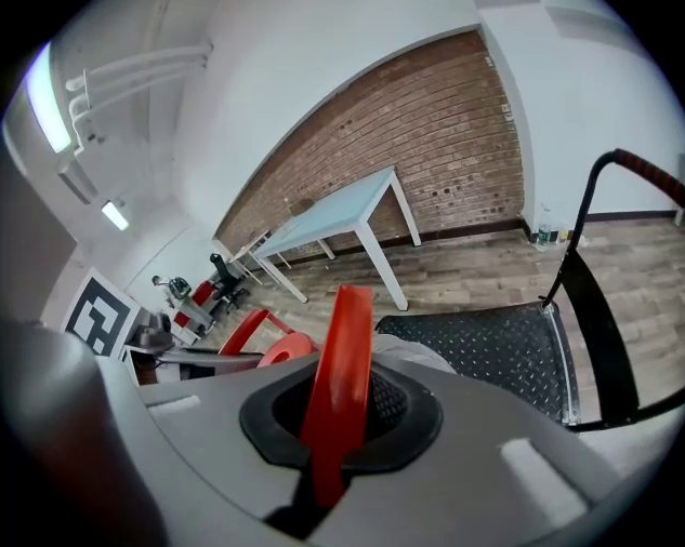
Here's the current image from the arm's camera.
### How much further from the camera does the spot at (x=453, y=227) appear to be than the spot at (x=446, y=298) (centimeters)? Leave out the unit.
25.9

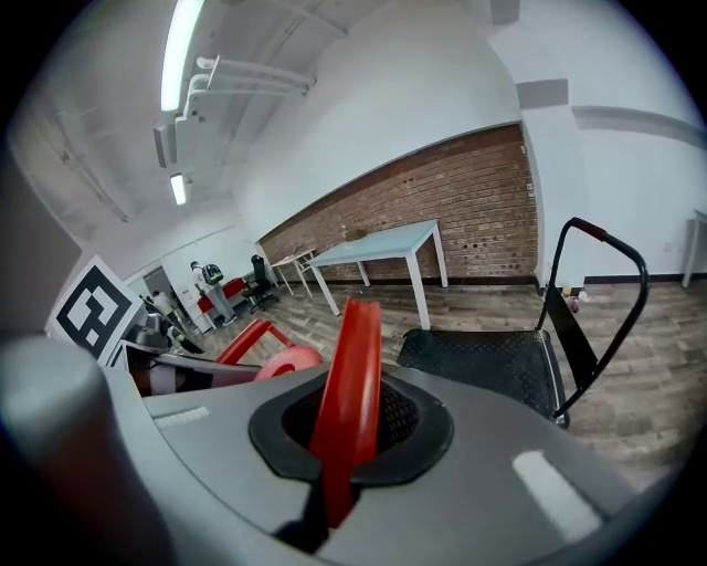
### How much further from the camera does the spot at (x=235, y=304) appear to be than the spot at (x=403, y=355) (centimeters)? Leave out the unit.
275.7

